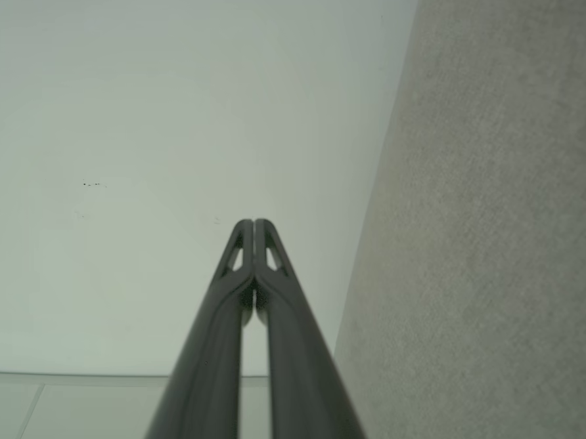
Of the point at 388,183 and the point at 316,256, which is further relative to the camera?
the point at 316,256

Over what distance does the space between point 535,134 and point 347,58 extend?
0.404 m

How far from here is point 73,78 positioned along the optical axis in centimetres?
48.9

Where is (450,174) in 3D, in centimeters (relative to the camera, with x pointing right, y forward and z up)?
(10.9, 23.9, 3.2)

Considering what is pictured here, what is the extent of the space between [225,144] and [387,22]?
0.321 m

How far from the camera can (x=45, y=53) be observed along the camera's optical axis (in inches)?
18.18

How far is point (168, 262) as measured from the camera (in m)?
0.729

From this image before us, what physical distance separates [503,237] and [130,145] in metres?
0.580

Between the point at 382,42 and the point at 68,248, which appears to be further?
the point at 68,248

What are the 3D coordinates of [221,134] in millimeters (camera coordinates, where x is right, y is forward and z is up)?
(-130, 564, 154)

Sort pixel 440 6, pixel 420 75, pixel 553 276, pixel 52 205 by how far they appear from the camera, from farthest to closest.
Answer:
pixel 52 205
pixel 420 75
pixel 440 6
pixel 553 276

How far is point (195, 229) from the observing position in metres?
0.682

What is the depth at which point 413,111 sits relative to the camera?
29.7cm

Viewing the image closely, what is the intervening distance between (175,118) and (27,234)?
1.524ft

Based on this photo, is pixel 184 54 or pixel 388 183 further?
pixel 184 54

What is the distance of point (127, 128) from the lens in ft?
1.789

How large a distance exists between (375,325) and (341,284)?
418mm

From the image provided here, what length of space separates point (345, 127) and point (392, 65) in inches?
4.64

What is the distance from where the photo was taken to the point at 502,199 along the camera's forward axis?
0.192 m

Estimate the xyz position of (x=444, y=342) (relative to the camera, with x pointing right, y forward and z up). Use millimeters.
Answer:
(109, 248, -89)

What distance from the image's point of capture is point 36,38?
1.472ft

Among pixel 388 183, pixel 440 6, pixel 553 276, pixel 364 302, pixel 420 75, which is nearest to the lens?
pixel 553 276

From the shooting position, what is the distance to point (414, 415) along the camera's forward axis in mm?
294
